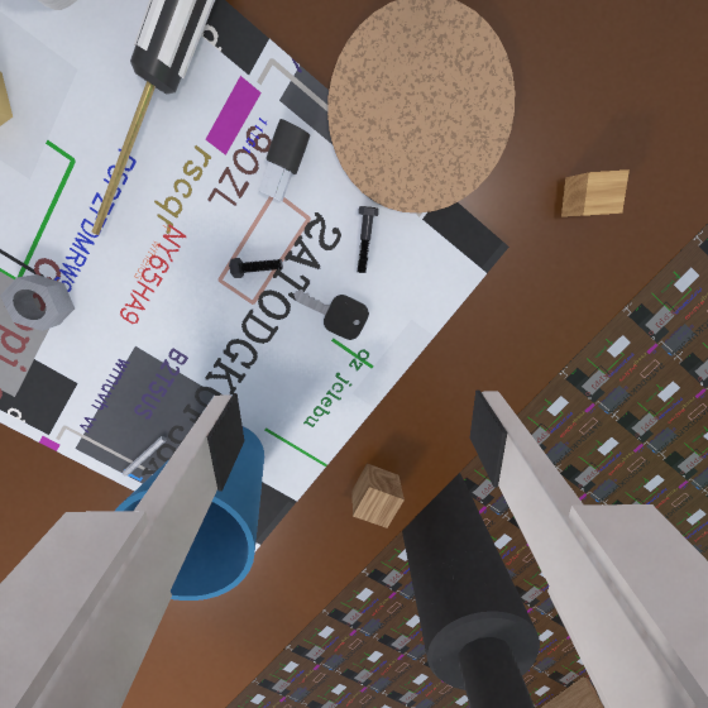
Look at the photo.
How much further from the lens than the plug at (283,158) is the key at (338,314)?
35 mm.
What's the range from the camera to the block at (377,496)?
235 mm.
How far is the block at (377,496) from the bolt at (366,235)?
158 mm.
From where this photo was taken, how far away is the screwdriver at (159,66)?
162 mm.
